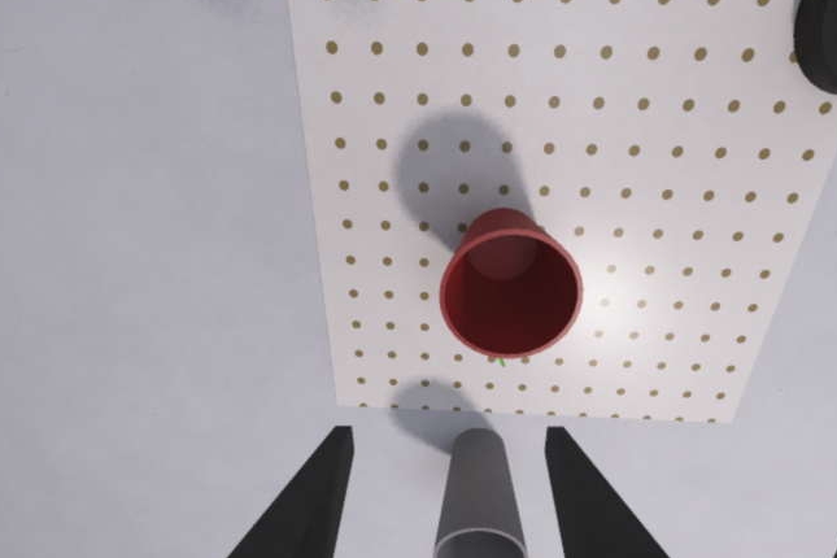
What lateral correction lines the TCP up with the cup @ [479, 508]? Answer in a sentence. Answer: Measured sideways from the fingers, the position of the cup @ [479, 508] is 2.1 centimetres to the right.
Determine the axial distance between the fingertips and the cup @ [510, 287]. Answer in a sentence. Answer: Depth-wise, along the approach, the cup @ [510, 287] lies in front of the fingers by 19.9 centimetres.
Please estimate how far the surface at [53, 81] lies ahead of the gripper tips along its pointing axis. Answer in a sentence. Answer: To be level with the surface at [53, 81], the gripper must still advance 22.8 centimetres.
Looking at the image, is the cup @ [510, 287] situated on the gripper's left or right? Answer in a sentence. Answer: From the hand's current position, the cup @ [510, 287] is to the right.
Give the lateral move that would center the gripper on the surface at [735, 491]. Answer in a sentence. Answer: Compared with the fingertips, the surface at [735, 491] sits off to the side by 27.3 centimetres to the right.
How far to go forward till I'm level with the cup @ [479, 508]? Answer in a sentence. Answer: The remaining forward travel before the fingers are even with the cup @ [479, 508] is 13.0 centimetres.
